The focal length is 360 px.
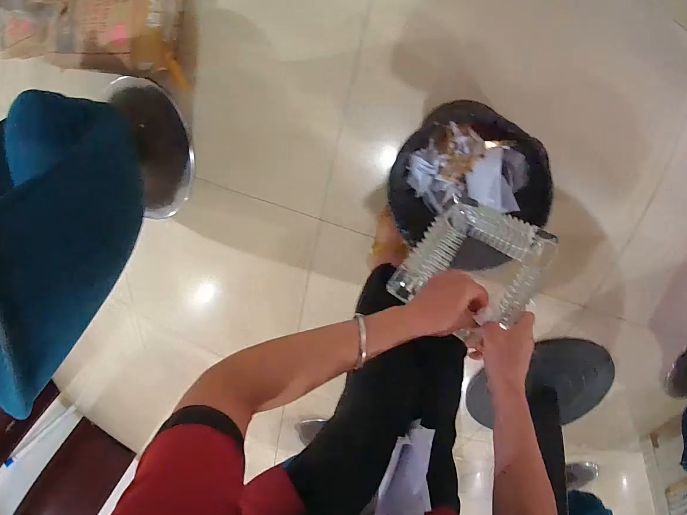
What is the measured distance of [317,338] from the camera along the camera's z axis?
1.179 ft

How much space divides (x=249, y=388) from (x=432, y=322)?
19.9 centimetres

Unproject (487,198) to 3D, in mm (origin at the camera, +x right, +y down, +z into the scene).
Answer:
(238, -94, 560)

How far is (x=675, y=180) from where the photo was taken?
22.66 inches

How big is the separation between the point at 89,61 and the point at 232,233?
0.667 meters

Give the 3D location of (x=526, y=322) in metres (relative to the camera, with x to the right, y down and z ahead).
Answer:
(0.221, 0.083, 0.399)

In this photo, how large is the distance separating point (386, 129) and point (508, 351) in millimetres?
561

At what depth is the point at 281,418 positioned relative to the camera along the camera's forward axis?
1.550m

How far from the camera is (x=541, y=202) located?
0.496 meters

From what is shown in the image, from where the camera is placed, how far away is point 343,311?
3.549 ft

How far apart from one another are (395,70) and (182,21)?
56.1 centimetres

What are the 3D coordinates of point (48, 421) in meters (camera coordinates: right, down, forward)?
(-3.123, 1.851, 2.593)

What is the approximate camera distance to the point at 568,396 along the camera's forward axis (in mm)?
1023

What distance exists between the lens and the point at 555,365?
96.9 cm

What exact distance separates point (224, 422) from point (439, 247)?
373mm

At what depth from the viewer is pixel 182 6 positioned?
681 millimetres

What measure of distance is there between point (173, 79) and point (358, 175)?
572mm

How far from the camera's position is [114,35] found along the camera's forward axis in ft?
2.004
